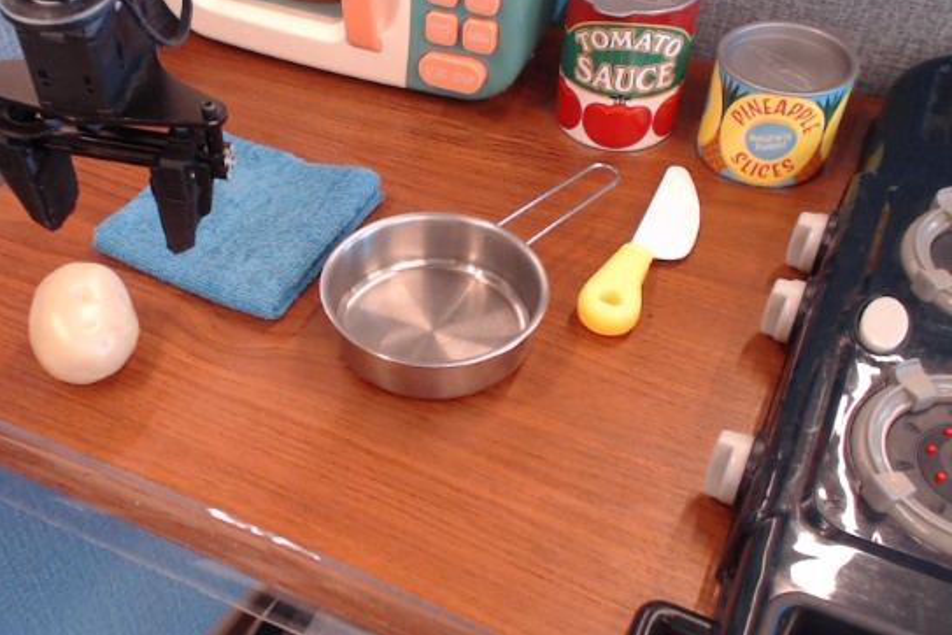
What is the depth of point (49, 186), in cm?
42.1
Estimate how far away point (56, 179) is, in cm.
42.5
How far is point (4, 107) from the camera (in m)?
0.39
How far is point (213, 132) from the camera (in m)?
0.38
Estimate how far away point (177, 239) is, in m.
0.41
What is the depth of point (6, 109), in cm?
39.3
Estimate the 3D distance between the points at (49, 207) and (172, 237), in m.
0.05
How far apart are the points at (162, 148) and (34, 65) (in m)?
0.05
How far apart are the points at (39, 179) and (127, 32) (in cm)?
7.5
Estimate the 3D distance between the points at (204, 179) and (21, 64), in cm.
7.8
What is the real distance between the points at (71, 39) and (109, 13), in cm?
1.7
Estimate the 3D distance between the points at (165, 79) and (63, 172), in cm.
7.2
